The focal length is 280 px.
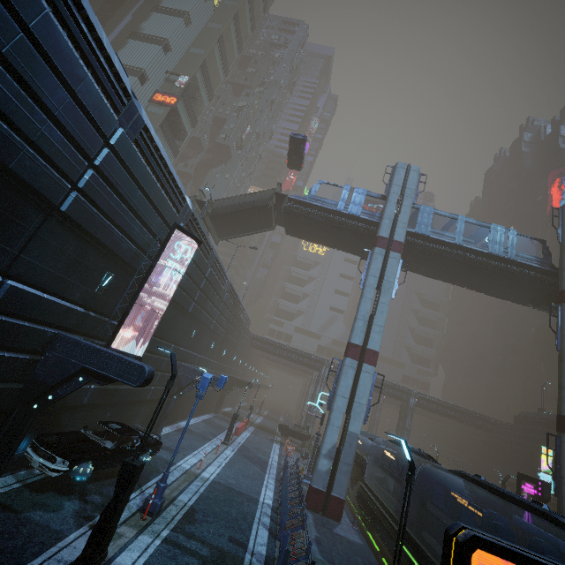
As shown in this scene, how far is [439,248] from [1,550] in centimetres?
2792

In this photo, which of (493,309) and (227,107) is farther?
(493,309)

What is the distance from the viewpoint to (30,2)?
20.8ft

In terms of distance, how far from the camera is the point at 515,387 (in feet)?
198

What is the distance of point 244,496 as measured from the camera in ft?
49.4

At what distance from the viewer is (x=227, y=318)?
2927 cm

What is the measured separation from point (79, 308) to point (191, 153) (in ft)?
175

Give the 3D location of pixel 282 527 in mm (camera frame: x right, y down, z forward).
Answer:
(19, 10447, 12047)

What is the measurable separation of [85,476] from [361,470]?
56.4ft

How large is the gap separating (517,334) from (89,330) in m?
77.9

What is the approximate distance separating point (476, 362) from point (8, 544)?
8745 cm

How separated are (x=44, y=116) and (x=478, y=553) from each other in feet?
111

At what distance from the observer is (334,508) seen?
16.4 m

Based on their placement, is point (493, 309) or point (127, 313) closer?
point (127, 313)

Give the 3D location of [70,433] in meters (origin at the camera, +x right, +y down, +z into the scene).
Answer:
(-8.14, 5.77, 10.83)

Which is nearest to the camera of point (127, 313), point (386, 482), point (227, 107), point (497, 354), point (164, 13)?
point (127, 313)

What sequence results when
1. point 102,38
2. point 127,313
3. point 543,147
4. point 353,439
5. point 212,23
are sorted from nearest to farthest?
point 102,38 → point 127,313 → point 353,439 → point 212,23 → point 543,147

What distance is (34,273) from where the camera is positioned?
8.57 metres

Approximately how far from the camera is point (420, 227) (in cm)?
2428

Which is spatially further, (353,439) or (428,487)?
(353,439)

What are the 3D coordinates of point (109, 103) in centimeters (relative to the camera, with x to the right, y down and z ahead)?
(-583, -604, 955)

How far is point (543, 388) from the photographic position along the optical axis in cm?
3981

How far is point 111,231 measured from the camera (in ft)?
35.1
